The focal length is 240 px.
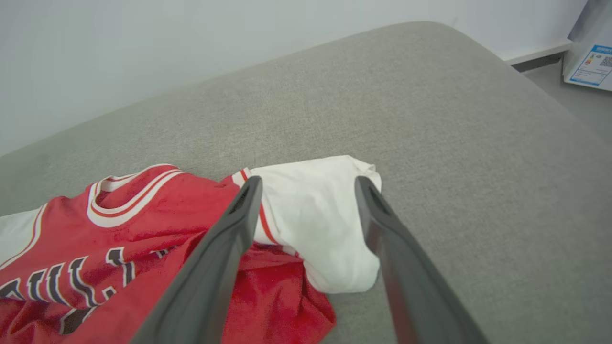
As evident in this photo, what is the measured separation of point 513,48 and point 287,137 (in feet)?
2.59

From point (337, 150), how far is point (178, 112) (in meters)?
0.26

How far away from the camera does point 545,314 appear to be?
140 millimetres

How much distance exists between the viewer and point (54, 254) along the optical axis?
21.1cm

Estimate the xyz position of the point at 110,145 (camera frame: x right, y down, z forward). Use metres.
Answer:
(-0.286, -0.036, 0.336)

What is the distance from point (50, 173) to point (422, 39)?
1.947ft

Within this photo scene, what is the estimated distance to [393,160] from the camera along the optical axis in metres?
0.22

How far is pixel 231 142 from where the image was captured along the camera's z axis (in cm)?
27.3

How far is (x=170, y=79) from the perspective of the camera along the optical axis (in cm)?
56.2

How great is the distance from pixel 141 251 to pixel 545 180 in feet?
1.06

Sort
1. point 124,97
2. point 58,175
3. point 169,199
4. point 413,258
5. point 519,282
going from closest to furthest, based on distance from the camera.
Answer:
point 413,258
point 519,282
point 169,199
point 58,175
point 124,97

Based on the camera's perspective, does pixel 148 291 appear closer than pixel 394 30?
Yes

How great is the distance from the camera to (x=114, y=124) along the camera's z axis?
381 mm

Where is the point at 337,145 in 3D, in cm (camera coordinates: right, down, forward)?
(3.4, -2.5, 24.0)

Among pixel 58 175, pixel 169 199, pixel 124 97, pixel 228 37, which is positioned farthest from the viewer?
pixel 124 97

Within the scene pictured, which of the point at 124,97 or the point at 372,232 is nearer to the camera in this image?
the point at 372,232

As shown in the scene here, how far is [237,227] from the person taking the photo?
0.08m

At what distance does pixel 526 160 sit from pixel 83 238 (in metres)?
0.41

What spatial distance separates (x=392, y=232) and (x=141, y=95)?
0.70 metres

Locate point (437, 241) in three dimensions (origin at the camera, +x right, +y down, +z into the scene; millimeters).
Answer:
(101, 54, 175)

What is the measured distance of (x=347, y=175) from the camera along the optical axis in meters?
0.20

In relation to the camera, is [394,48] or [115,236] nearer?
[115,236]

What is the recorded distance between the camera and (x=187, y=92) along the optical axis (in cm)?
38.8
